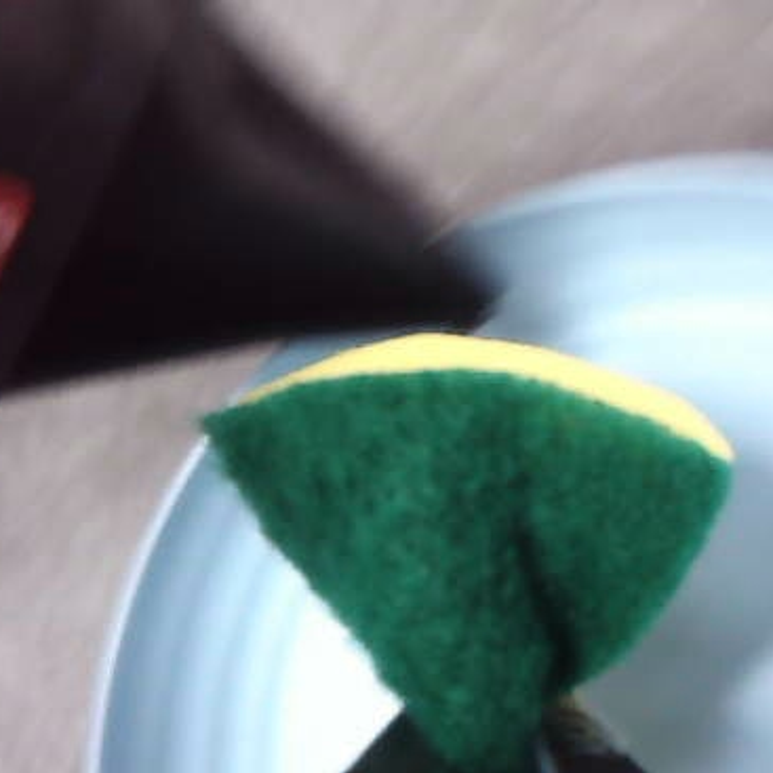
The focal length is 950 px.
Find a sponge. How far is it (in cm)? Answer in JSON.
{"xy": [496, 506], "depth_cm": 10.0}
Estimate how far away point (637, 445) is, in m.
0.102
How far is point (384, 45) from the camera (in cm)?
38.2
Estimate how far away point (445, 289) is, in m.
0.188
